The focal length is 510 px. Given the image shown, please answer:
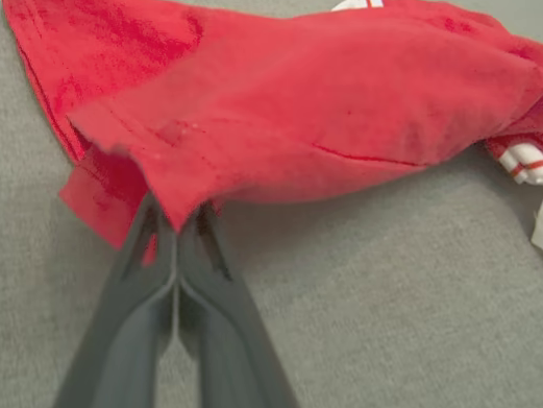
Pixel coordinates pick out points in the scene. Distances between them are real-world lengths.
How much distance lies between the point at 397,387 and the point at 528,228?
0.140 m

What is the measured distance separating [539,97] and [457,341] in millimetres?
149

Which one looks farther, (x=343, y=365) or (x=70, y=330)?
(x=343, y=365)

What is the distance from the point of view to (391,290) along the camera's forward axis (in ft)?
0.808

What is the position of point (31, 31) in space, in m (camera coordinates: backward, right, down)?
(-0.245, -0.125, -0.091)

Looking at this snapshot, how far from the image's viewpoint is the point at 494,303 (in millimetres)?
269

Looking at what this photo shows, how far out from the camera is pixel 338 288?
0.234m

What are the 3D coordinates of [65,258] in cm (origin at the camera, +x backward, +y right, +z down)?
(-18.8, -7.9, 2.2)

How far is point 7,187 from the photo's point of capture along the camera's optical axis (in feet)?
0.636

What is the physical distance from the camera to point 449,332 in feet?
0.812

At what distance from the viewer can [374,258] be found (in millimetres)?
253

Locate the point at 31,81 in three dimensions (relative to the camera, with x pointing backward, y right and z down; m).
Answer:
(-0.228, -0.115, -0.060)

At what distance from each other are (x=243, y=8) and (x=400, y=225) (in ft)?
0.600

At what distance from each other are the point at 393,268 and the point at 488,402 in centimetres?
6.5

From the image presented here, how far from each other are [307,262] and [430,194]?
95 millimetres

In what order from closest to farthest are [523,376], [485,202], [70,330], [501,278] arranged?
[70,330] < [523,376] < [501,278] < [485,202]

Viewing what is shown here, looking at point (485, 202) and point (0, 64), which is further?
point (485, 202)

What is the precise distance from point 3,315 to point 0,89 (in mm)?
116

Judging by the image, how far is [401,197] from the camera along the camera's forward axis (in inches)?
11.18

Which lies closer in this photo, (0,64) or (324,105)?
(324,105)

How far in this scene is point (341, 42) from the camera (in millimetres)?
224

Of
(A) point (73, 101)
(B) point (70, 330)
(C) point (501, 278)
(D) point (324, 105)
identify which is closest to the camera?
(B) point (70, 330)

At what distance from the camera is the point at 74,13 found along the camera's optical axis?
0.846 feet
